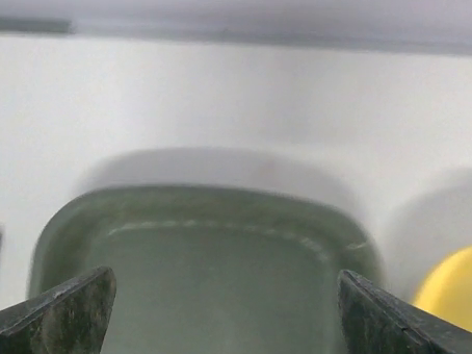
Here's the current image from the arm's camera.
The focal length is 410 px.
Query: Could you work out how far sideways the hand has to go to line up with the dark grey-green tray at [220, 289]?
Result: Left: 1.9cm
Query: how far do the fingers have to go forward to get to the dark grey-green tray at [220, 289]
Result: 10.7cm
